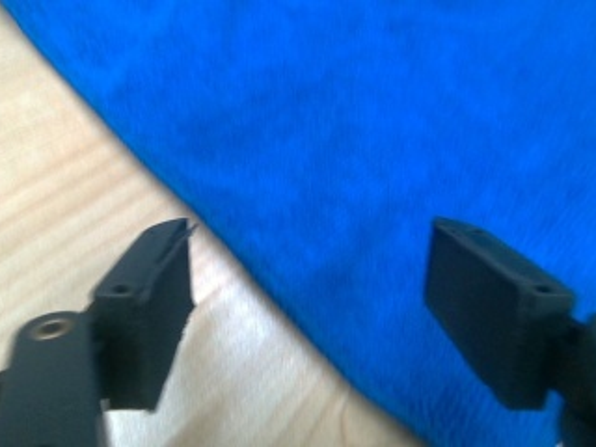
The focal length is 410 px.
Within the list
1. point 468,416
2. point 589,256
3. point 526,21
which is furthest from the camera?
point 526,21

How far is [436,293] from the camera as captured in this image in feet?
0.322

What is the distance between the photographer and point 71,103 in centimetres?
15.7

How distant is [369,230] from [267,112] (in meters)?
0.062

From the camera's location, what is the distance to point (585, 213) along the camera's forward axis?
0.155m

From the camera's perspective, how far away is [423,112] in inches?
6.68

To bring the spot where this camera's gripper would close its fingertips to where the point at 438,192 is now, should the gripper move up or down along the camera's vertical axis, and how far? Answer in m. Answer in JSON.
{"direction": "up", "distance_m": 0.019}

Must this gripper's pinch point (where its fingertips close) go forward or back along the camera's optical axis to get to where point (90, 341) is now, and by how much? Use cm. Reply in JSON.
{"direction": "back", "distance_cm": 5.4}

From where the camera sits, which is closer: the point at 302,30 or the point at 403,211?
the point at 403,211

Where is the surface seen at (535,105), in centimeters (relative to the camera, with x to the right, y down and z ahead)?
(10.1, -5.1, 18.0)

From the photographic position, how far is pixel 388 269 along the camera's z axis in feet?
0.441

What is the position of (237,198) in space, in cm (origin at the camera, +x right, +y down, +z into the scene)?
(-2.1, -0.9, 14.1)

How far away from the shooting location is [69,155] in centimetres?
14.5

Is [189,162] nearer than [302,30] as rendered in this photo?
Yes

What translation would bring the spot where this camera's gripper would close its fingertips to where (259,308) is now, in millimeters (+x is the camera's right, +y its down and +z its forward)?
(-13, 19, 11)

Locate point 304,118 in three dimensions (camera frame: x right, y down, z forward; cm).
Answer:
(0.2, -4.2, 16.1)

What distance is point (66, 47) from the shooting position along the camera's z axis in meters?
0.168

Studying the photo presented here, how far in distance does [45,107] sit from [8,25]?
0.059m

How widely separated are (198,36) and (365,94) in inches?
3.08

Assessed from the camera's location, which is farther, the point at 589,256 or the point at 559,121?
the point at 559,121

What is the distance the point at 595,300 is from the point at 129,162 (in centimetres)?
16.5

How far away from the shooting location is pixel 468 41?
7.63 inches

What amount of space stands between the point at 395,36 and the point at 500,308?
0.499 ft

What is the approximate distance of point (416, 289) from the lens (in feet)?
0.435

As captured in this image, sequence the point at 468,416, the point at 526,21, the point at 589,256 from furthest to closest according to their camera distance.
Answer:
the point at 526,21 > the point at 589,256 > the point at 468,416

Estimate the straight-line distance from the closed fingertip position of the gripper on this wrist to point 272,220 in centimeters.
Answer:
2.7

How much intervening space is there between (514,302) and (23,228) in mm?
142
